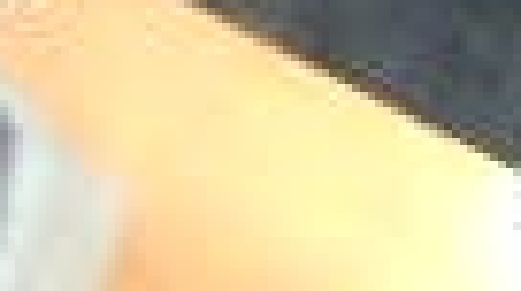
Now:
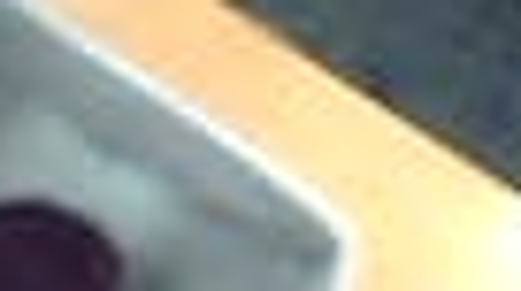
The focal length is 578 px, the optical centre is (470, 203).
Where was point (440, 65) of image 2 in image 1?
[386, 12]
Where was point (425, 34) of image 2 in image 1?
out of view
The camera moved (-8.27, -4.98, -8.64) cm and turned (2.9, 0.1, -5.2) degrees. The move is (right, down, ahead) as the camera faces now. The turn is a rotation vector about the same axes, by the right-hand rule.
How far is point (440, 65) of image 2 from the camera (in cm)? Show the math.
In image 1: (386, 12)
Lens distortion: too large to triangulate
Estimated depth ≈ 136.5 cm
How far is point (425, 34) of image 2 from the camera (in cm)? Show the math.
In image 1: out of view, so can't triangulate
Estimated depth ≈ 137.5 cm
